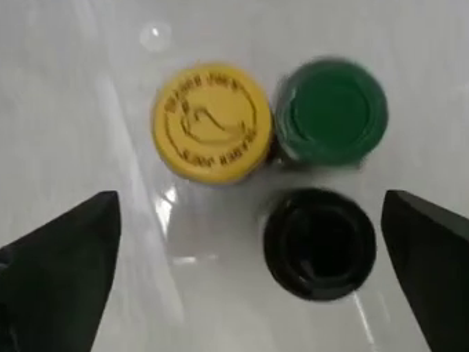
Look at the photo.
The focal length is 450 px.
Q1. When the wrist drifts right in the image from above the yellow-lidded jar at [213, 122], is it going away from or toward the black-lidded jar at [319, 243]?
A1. Toward.

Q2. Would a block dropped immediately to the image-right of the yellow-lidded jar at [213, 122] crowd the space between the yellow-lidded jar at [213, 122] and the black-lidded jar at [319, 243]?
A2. Yes.

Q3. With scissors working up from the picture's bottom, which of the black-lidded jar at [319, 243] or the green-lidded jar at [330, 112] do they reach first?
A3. The black-lidded jar.

